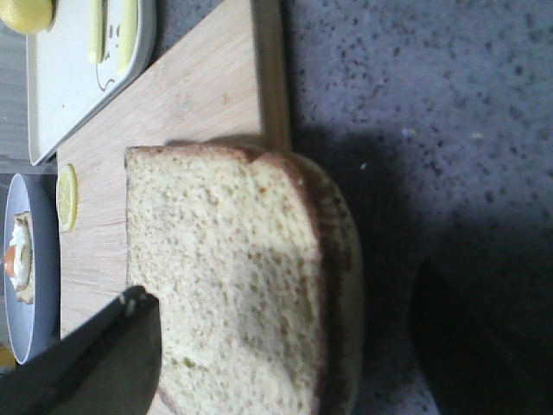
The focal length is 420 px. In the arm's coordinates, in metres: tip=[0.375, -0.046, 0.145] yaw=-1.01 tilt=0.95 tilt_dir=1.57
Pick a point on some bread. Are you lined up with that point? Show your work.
Bread: at (243, 242)
Going straight down, the gripper lands at: (303, 311)
Gap right in the image ≈ -0.027 m
Gap up in the image ≈ 0.019 m
Image right, in the arm's axes = (cos(yaw), sin(yaw)) = (cos(-1.01), sin(-1.01)) = (0.532, -0.847)
Image up, in the arm's axes = (-sin(yaw), cos(yaw)) = (0.847, 0.532)
Move = gap right * image right + gap up * image up = -0.027 * (0.532, -0.847) + 0.019 * (0.847, 0.532) = (0.002, 0.033) m
Goal = tip + move = (0.375, -0.046) + (0.002, 0.033) = (0.377, -0.013) m
Length of the move = sqrt(0.002^2 + 0.033^2) = 0.033 m
Lined up (within 0.02 m)? 0.033 >= 0.02, so no
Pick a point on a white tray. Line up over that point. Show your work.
White tray: at (70, 88)
Going straight down, the gripper lands at: (303, 311)
Gap right in the image ≈ -0.365 m
Gap up in the image ≈ 0.175 m
Image right, in the arm's axes = (cos(yaw), sin(yaw)) = (cos(-1.01), sin(-1.01)) = (0.532, -0.847)
Image up, in the arm's axes = (-sin(yaw), cos(yaw)) = (0.847, 0.532)
Move = gap right * image right + gap up * image up = -0.365 * (0.532, -0.847) + 0.175 * (0.847, 0.532) = (-0.046, 0.402) m
Goal = tip + move = (0.375, -0.046) + (-0.046, 0.402) = (0.329, 0.356) m
Length of the move = sqrt((-0.046)^2 + 0.402^2) = 0.405 m
Lined up before the move (within 0.02 m)? 0.405 >= 0.02, so no
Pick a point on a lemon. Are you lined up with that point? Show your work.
Lemon: at (66, 186)
Going straight down, the gripper lands at: (303, 311)
Gap right in the image ≈ -0.311 m
Gap up in the image ≈ 0.069 m
Image right, in the arm's axes = (cos(yaw), sin(yaw)) = (cos(-1.01), sin(-1.01)) = (0.532, -0.847)
Image up, in the arm's axes = (-sin(yaw), cos(yaw)) = (0.847, 0.532)
Move = gap right * image right + gap up * image up = -0.311 * (0.532, -0.847) + 0.069 * (0.847, 0.532) = (-0.107, 0.300) m
Goal = tip + move = (0.375, -0.046) + (-0.107, 0.300) = (0.268, 0.254) m
Length of the move = sqrt((-0.107)^2 + 0.300^2) = 0.319 m
Lined up (within 0.02 m)? 0.319 >= 0.02, so no
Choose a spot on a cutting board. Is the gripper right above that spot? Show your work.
Cutting board: at (218, 86)
Going straight down, the gripper lands at: (303, 311)
Gap right in the image ≈ -0.067 m
Gap up in the image ≈ 0.088 m
Image right, in the arm's axes = (cos(yaw), sin(yaw)) = (cos(-1.01), sin(-1.01)) = (0.532, -0.847)
Image up, in the arm's axes = (-sin(yaw), cos(yaw)) = (0.847, 0.532)
Move = gap right * image right + gap up * image up = -0.067 * (0.532, -0.847) + 0.088 * (0.847, 0.532) = (0.039, 0.104) m
Goal = tip + move = (0.375, -0.046) + (0.039, 0.104) = (0.414, 0.058) m
Length of the move = sqrt(0.039^2 + 0.104^2) = 0.111 m
Lined up (within 0.02 m)? 0.111 >= 0.02, so no
